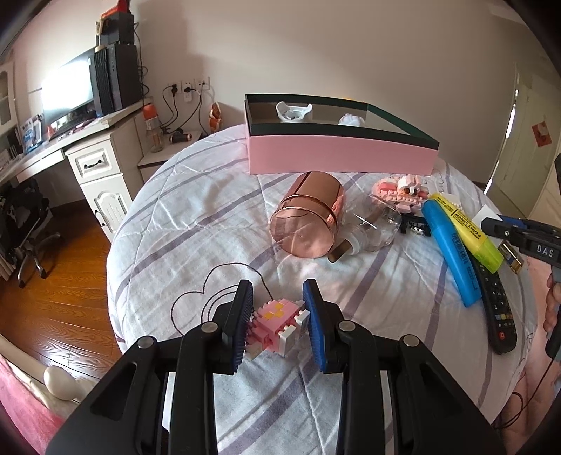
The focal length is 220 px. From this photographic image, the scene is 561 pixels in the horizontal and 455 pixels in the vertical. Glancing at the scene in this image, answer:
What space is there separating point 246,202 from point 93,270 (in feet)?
4.21

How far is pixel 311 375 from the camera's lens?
0.09 m

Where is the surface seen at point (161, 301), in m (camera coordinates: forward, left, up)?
(0.117, 0.072, -0.045)

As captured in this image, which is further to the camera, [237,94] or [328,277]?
[237,94]

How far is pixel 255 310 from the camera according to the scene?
11.7cm

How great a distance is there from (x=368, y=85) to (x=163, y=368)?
1.61 m

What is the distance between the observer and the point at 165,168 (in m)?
0.25

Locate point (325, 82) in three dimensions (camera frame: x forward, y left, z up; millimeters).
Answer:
(1093, -313, 924)

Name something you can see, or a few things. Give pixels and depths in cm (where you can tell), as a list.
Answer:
- rose-gold cup (309, 218): 13.1 cm
- glass bottle (377, 229)
- pink box (342, 154): 23.3 cm
- pink brick model (401, 194): 15.3 cm

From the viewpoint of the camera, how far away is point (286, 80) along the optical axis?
3.491ft

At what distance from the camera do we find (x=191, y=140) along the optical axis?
104.9 cm

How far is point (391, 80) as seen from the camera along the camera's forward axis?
1.08m

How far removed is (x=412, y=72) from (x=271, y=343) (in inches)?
72.49

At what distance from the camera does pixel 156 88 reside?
935mm

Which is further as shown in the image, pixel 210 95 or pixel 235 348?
pixel 210 95

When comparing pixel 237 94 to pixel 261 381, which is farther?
pixel 237 94

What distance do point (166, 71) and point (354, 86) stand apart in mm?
1178

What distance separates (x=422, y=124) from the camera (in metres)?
1.32
